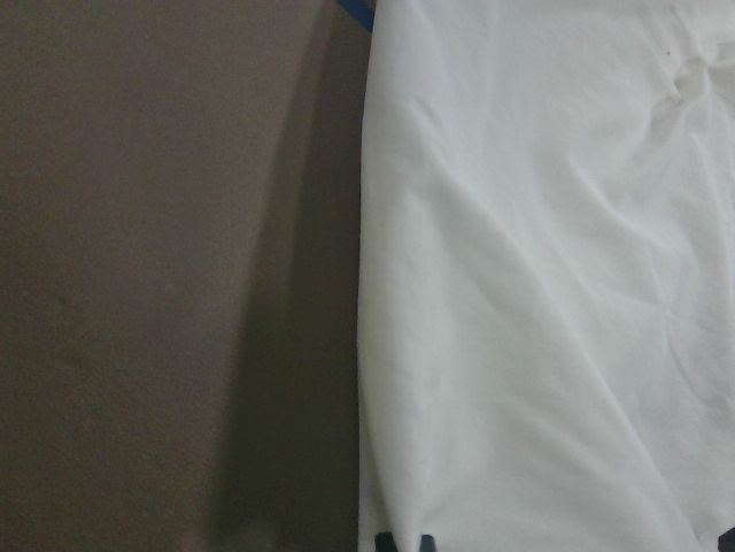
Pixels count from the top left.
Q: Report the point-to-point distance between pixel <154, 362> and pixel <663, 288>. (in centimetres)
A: Roughly 25.7 cm.
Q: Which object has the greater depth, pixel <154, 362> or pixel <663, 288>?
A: Pixel <663, 288>.
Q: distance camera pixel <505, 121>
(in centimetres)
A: Roughly 24.3 cm.
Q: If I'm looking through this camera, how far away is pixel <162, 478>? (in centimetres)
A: Roughly 14.5 cm.
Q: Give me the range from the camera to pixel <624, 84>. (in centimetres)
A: Roughly 30.7 cm.
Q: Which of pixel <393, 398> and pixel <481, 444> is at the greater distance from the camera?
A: Pixel <481, 444>.
